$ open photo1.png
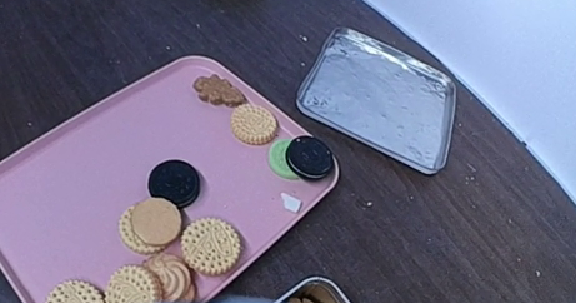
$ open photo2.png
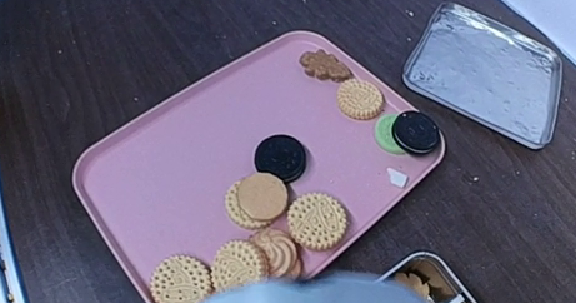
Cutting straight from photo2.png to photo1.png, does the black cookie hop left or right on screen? left
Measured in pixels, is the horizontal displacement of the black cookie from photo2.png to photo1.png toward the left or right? left
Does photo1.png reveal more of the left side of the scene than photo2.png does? no
